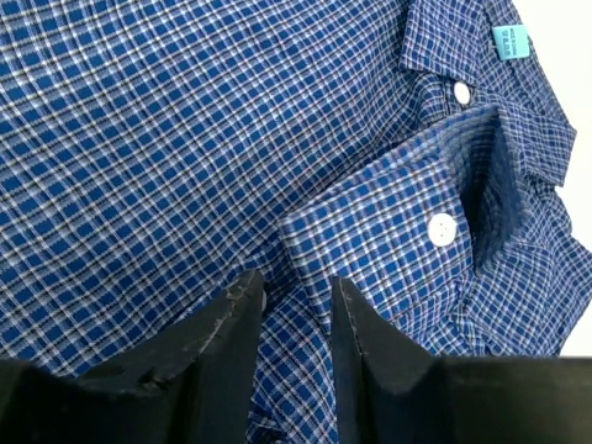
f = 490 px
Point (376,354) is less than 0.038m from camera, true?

No

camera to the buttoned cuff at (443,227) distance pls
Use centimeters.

18.6cm

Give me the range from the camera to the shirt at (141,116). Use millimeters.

166mm

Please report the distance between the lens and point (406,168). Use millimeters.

183mm

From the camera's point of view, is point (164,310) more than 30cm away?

No

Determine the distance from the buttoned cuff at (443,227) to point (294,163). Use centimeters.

6.5cm

